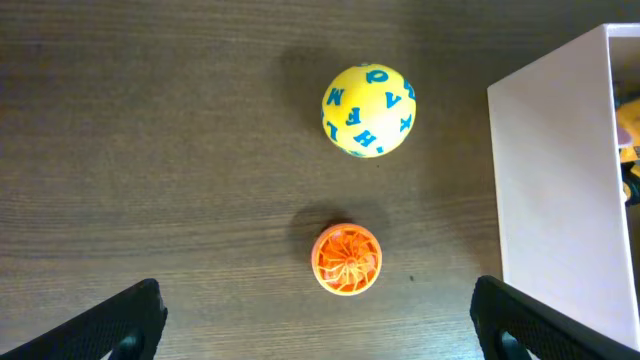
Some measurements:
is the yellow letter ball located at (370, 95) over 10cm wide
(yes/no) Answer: No
